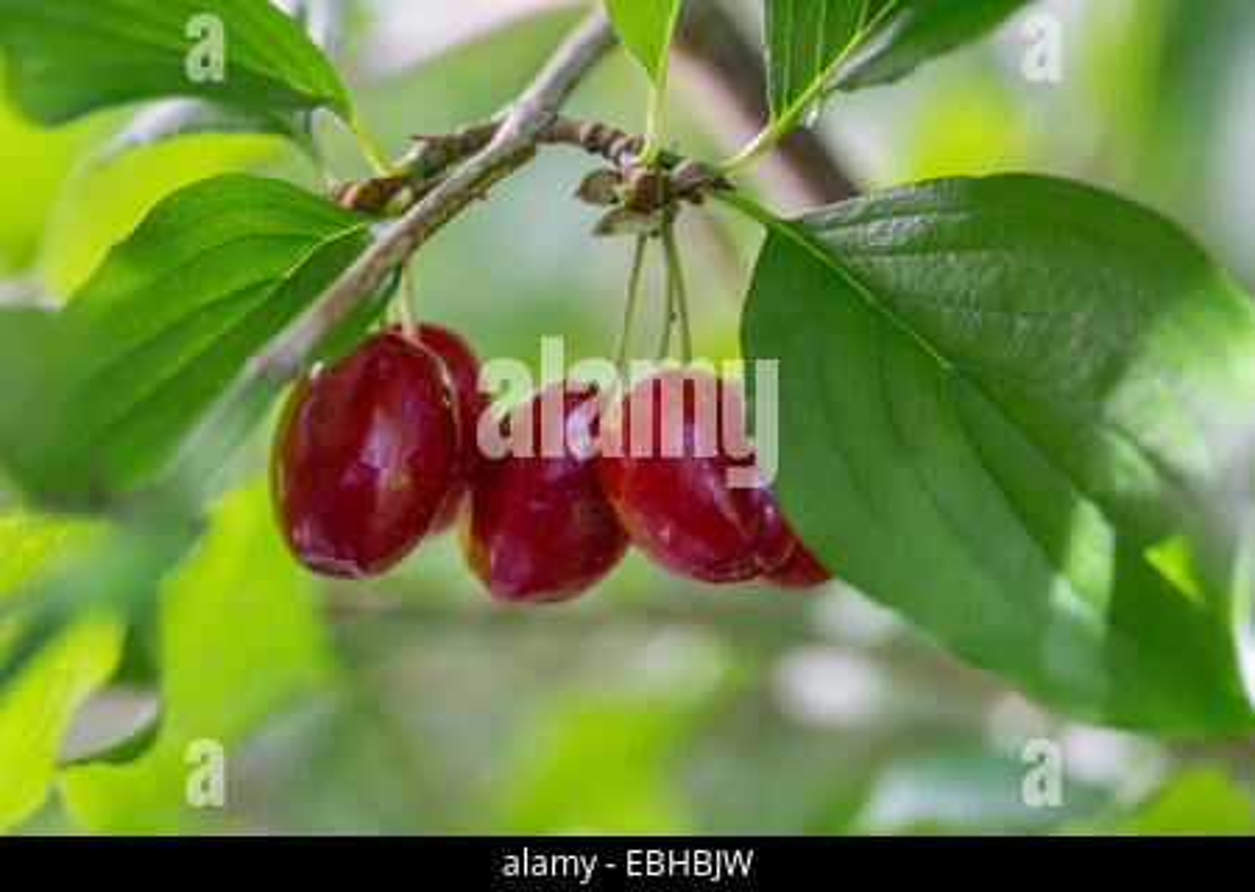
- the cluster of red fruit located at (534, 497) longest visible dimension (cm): 4.1
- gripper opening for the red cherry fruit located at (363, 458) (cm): 1.3
